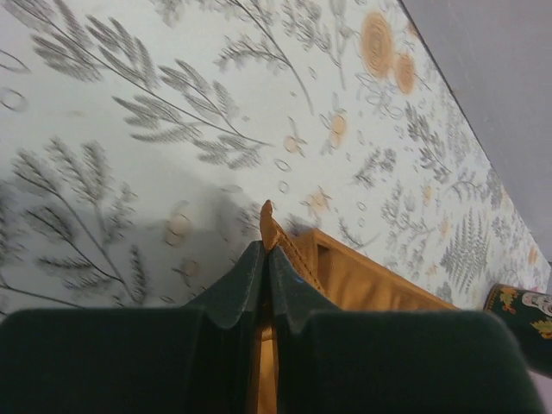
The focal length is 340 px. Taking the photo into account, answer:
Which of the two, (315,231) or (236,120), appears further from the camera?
(315,231)

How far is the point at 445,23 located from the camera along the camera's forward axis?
26.4cm

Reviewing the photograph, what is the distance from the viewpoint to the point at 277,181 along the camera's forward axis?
0.17 metres

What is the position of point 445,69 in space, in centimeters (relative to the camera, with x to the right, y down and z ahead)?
(16.1, -12.9, 30.6)

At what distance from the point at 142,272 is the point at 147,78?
75 millimetres

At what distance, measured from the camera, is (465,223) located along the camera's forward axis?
1.207ft

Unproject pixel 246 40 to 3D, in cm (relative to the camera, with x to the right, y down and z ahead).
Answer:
(-1.0, -7.7, 15.2)

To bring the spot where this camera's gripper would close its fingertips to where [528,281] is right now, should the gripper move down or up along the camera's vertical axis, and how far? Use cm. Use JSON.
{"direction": "down", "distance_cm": 11.7}

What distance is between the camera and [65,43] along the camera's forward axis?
10.7cm

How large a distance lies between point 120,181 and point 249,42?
85mm

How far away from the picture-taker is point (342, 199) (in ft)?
0.70

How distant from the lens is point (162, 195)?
0.14 meters

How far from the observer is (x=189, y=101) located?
13.7 centimetres

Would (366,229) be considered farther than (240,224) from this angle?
Yes

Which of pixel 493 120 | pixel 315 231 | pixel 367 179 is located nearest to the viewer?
pixel 315 231

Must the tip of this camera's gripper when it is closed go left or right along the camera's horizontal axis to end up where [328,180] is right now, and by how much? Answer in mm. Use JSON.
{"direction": "right", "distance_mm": 36}

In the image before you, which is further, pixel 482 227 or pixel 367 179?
pixel 482 227

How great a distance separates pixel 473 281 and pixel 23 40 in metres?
0.47

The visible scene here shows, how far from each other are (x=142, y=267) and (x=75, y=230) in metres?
0.03

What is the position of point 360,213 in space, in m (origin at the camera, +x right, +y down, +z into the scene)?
(0.062, 0.002, 0.229)

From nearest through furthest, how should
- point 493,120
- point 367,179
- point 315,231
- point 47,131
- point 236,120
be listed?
1. point 47,131
2. point 236,120
3. point 315,231
4. point 367,179
5. point 493,120

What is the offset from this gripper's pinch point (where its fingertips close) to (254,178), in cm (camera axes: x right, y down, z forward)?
(-0.6, -3.3, 1.5)

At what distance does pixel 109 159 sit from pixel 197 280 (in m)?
0.06

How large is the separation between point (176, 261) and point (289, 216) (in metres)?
0.07

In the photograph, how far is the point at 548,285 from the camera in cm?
78.0

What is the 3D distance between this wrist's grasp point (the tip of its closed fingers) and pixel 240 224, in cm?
2.1

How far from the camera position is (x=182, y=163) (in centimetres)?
13.9
